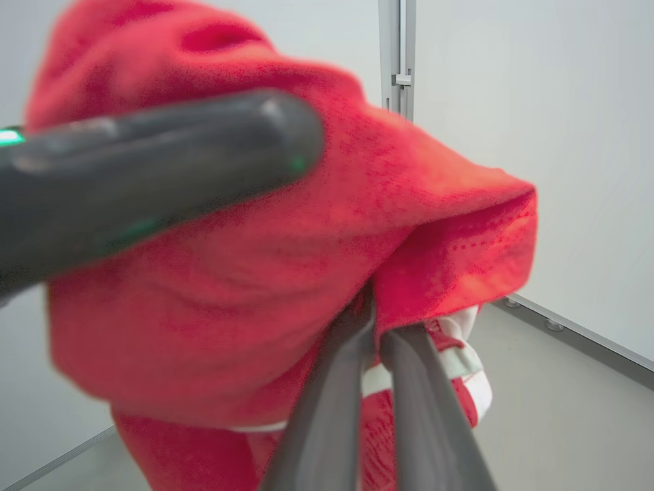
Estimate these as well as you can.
1. If I'm looking through this camera, how far away is the spot at pixel x=601, y=346, in mm? Answer in JSON.
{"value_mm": 562}
2. camera to the spot at pixel x=634, y=139 distance pls
(Unit: mm) Answer in JSON.
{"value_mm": 409}
3. Would the spot at pixel x=577, y=84 be more than 200 mm from the camera in this shot? Answer in JSON.
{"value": true}
4. The spot at pixel x=30, y=417 closer than 800 mm to the lens? Answer in JSON.
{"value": true}
5. How far is the spot at pixel x=418, y=115 from me, looking through this camera, in mm? Answer in JSON.
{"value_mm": 687}
6. How far is the spot at pixel x=599, y=43 from where the picture was taken, in mm? Answer in JSON.
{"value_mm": 399}
7. Say how far the spot at pixel x=577, y=84 is from the spot at pixel x=599, y=43. (Unit: mm) Answer in JSON.
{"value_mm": 56}
